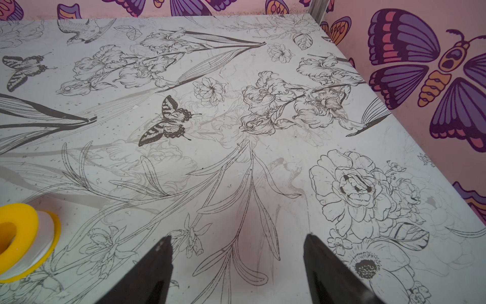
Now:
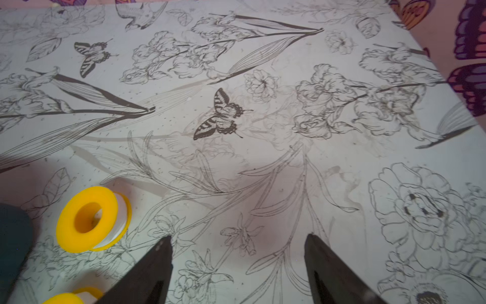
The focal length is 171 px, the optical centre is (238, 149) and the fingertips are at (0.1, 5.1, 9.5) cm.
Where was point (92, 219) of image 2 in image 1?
[8, 244]
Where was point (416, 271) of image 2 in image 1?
[353, 243]
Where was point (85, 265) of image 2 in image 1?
out of view
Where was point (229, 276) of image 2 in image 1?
[175, 282]
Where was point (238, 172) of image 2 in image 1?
[185, 173]
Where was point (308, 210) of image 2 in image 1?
[255, 201]
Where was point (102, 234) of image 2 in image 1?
[13, 260]
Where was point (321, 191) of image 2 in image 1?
[267, 182]
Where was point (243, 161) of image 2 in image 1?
[191, 162]
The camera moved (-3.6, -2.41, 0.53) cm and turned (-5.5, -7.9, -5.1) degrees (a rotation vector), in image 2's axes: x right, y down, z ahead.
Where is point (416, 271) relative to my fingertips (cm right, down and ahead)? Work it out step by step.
Match in image 1: (353, 243)
Lens distortion: small
Without the rotation = (353, 243) rotated by (5.5, 7.9, 5.1) degrees = (374, 242)
Parallax in x = 374 − 416 = -42 px
Pixels from centre = 374 − 238 = 136 px
Depth = (focal length × move right − pixels from centre × move ahead) / parallax = (171 × (-3.6) − 136 × 0.53) / (-42) = (-615.6 − 72.08) / (-42) = -687.68 / (-42) = 16.4 cm
Right of the camera ≈ 17.1 cm
Down from the camera ≈ 10.9 cm
Offset = (right, down, depth) − fingertips = (17.1, 10.9, 16.4) − (0.1, 5.1, 9.5) = (17.0, 5.8, 6.9) cm
Between the fingers? no
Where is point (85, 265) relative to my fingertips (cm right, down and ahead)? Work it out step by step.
Match in image 1: out of view, so can't triangulate
Depth by eye ≈ 17.2 cm
Right of the camera ≈ -15.4 cm
Down from the camera ≈ 11.0 cm
Offset = (right, down, depth) − fingertips = (-15.4, 11.0, 17.2) − (0.1, 5.1, 9.5) = (-15.5, 5.9, 7.7) cm
Between the fingers? no
